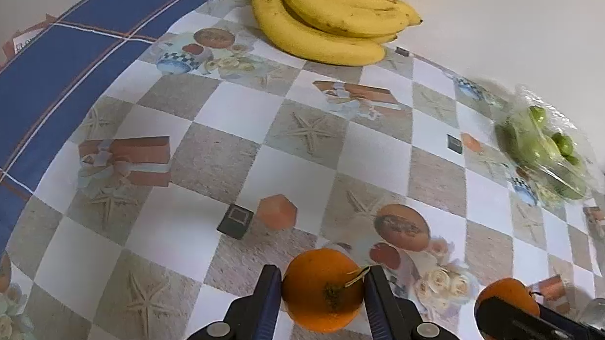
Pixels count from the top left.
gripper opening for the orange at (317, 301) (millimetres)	33
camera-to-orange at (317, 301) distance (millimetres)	112
